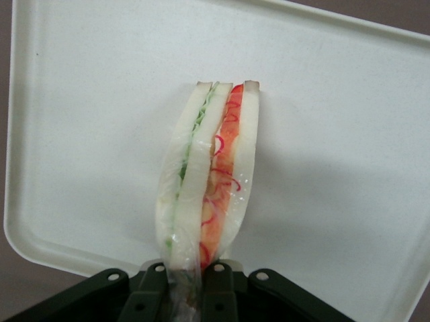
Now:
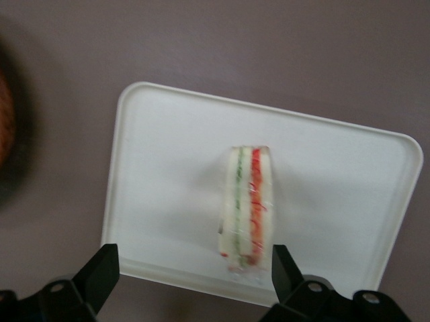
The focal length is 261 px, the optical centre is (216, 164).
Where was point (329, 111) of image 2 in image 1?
[368, 11]
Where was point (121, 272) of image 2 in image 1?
[36, 260]
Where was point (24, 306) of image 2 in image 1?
on the gripper
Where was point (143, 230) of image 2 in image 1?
[68, 200]
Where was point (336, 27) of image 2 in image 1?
out of view
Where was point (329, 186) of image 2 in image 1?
[356, 141]
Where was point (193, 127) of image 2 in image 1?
[140, 34]
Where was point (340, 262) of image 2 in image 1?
[363, 261]
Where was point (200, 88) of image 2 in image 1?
out of view
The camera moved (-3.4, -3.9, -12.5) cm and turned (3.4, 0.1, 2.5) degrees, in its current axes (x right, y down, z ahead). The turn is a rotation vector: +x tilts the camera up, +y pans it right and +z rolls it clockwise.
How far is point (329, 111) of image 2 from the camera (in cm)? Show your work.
Match in image 1: (368, 11)
Lens distortion: small
Without the rotation = (368, 11) rotated by (-3.4, -0.1, -2.5) degrees = (356, 25)
Disparity in y = 25 - 111 = -86 px
Pixels from centre = 25 - 164 = -139 px
Depth = (focal length * move down - pixels from centre * move ahead) / disparity = (261 * (-3.9) - (-139) * (-12.5)) / (-86) = (-1017.9 - 1737.5) / (-86) = -2755.4 / (-86) = 32.0 cm
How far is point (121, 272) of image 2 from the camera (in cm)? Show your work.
Match in image 1: (36, 260)
Lens distortion: small
Without the rotation = (36, 260) rotated by (-3.4, -0.1, -2.5) degrees = (36, 286)
Disparity in x = 36 - 121 = -85 px
Pixels from centre = 36 - 216 = -180 px
Depth = (focal length * move right - pixels from centre * move ahead) / disparity = (261 * (-3.4) - (-180) * (-12.5)) / (-85) = (-887.4 - 2250) / (-85) = -3137.4 / (-85) = 36.9 cm
